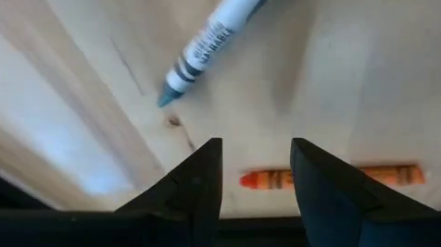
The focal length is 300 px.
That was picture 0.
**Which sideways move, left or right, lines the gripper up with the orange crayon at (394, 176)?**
Right

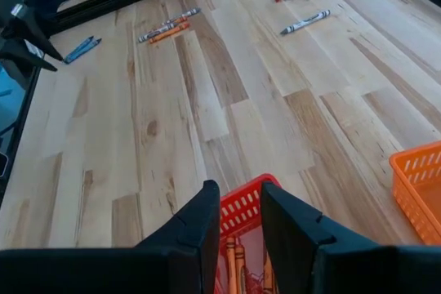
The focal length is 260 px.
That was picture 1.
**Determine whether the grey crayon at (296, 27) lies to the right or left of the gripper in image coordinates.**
Right

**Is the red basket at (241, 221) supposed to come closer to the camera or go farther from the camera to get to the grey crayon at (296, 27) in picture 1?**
Farther

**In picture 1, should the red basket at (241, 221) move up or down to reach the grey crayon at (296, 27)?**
Up

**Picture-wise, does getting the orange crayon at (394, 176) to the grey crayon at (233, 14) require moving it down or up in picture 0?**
Up

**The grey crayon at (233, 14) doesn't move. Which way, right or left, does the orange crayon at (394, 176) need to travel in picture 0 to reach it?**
Left

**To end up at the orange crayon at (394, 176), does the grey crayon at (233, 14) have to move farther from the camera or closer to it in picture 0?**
Farther

